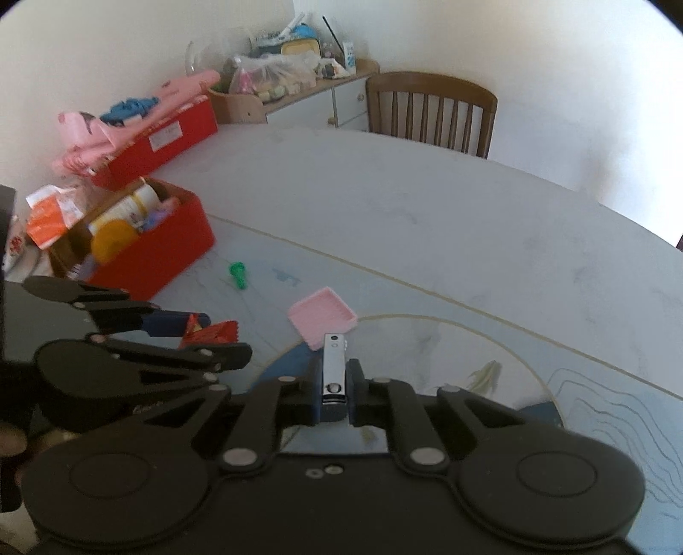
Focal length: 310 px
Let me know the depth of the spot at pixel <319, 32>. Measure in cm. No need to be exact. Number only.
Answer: 89
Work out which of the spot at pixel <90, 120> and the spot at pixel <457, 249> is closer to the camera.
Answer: spot at pixel <457, 249>
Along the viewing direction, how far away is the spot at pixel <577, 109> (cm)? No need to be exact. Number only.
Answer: 65
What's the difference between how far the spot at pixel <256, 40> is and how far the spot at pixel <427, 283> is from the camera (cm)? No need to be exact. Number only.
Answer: 48
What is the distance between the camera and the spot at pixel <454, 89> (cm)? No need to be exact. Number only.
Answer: 80
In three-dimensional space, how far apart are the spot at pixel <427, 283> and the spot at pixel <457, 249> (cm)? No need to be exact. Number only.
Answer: 6
